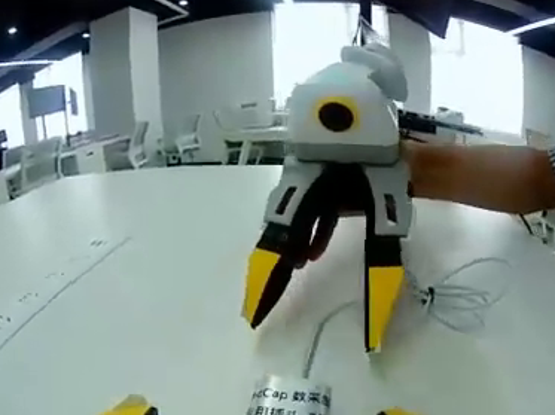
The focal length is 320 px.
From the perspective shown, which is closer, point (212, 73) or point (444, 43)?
point (444, 43)

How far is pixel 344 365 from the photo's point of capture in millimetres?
175

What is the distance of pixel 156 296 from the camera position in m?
0.248

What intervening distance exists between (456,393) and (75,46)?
611.4cm

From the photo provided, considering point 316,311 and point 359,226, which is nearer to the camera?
point 316,311

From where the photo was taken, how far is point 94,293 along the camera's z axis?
0.824 feet

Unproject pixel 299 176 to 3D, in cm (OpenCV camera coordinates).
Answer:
(1.7, -2.4, 23.6)

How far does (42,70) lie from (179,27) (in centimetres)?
282.7

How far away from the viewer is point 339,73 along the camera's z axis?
198mm

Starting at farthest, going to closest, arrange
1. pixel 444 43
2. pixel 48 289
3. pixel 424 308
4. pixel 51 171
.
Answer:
1. pixel 444 43
2. pixel 51 171
3. pixel 48 289
4. pixel 424 308

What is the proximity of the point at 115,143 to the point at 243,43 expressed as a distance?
2446mm

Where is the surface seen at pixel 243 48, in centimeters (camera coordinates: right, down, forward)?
(-46.7, -240.8, 426.2)

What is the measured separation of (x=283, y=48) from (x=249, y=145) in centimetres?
277.8

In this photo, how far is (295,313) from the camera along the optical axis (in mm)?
229

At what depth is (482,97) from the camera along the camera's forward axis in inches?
135.62

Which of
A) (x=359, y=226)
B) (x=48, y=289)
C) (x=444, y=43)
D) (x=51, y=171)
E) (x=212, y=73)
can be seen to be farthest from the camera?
(x=212, y=73)

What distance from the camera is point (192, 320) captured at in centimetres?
22.0

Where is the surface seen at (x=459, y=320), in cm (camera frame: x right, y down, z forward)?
(14.7, 8.3, 20.8)

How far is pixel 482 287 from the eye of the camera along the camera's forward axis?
0.251 metres

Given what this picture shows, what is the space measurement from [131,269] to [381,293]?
0.805 ft

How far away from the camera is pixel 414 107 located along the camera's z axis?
3.893 metres

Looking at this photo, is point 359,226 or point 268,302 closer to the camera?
point 268,302

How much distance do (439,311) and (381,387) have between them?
100 millimetres
